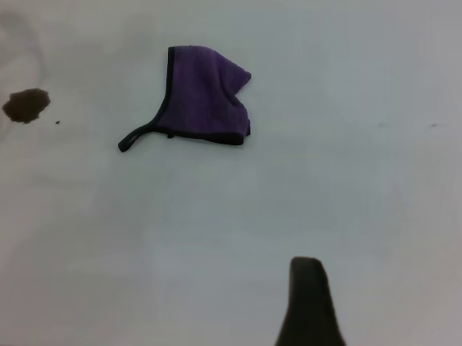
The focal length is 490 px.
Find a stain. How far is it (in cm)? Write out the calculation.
Position in the image: (24, 107)
Opposite edges: (5, 112), (50, 100)
Apparent size = sqrt((50 - 5)^2 + (112 - 100)^2) = 47 px
True size ≈ 5.2 cm
Depth = focal length * true size / apparent size = 490 * 5.2 / 47 = 54.2 cm
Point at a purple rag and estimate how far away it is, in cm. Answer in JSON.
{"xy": [201, 107], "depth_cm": 57.6}
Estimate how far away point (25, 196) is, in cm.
52.1
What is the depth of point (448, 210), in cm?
51.4
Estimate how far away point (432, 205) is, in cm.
51.6
